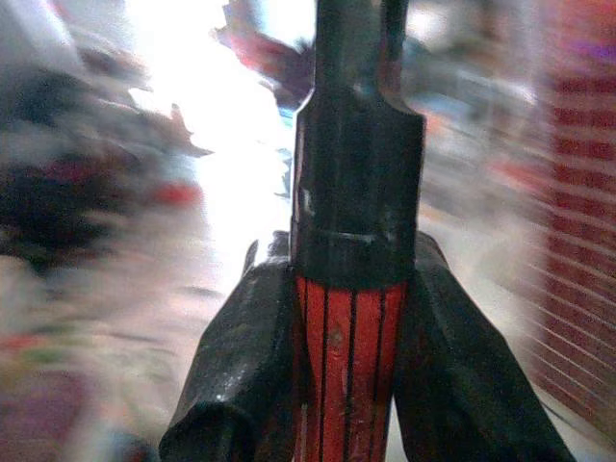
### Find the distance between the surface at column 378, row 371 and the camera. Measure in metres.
about 0.074 metres

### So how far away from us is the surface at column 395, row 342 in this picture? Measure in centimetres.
about 7.4 centimetres

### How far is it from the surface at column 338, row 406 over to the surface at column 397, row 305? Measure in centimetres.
about 2.3 centimetres

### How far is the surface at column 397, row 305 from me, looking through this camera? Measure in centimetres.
about 7.1 centimetres

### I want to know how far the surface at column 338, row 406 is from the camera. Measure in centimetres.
about 7.6 centimetres

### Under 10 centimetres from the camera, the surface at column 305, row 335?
yes

